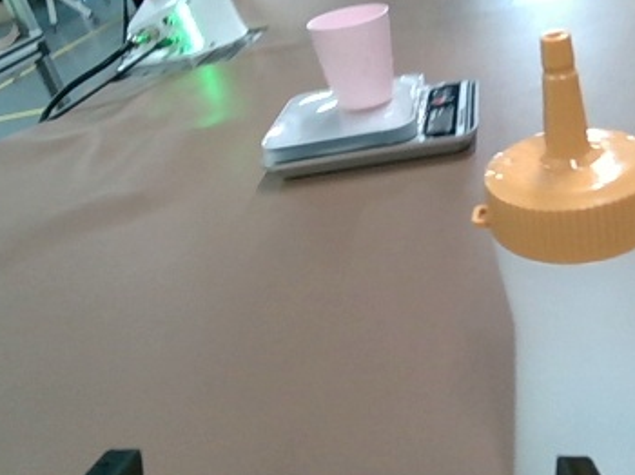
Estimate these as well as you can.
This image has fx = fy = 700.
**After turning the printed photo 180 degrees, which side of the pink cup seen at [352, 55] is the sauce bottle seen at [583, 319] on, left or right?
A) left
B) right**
A) left

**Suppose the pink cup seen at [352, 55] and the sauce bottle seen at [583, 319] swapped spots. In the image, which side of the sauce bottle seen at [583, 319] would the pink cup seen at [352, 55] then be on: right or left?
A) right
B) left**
A) right

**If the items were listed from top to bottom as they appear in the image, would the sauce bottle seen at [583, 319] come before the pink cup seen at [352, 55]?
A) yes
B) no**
B) no

